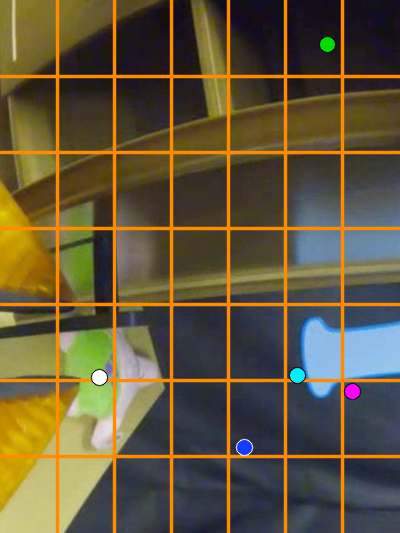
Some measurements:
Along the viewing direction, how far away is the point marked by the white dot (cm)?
55.7 cm
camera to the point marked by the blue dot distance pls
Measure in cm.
90.8 cm
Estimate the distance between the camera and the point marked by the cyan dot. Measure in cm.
80.0 cm
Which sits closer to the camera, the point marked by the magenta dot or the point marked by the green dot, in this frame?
The point marked by the green dot
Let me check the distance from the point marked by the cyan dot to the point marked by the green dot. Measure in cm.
62.7 cm
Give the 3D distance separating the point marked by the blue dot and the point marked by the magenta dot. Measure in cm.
33.3 cm
